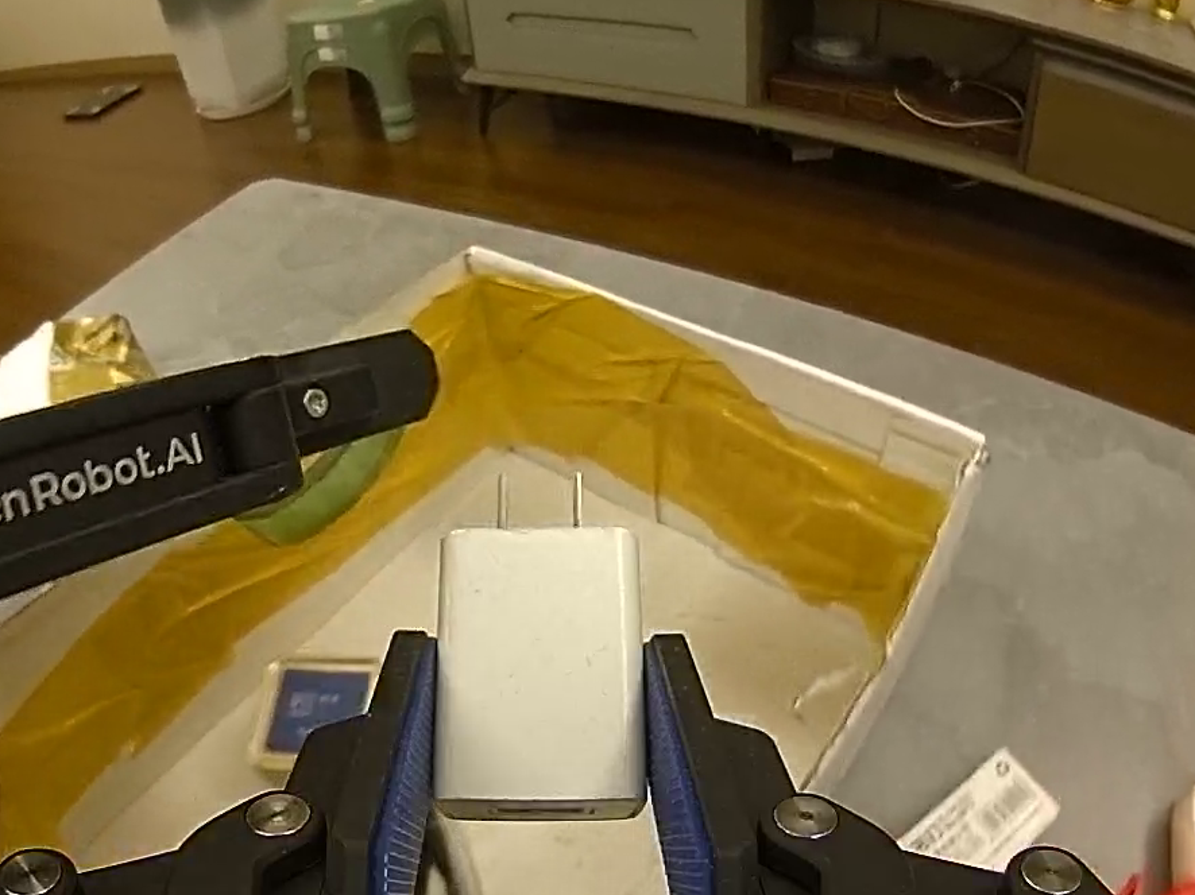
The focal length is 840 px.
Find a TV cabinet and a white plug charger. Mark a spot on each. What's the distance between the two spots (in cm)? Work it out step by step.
TV cabinet: pixel (946, 46), depth ≈ 134.7 cm
White plug charger: pixel (541, 681), depth ≈ 11.3 cm
Gap across the image ≈ 114.3 cm
Depth gap = 134.7 - 11.3 = 123.4 cm
Straight-line distance = √(gap across the image² + depth gap²) = √(114.3² + 123.4²) = 168.2 cm
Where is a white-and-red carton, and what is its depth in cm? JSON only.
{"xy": [978, 809], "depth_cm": 24.8}
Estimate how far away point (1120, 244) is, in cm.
125.8
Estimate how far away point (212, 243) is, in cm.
64.8
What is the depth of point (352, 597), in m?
0.37
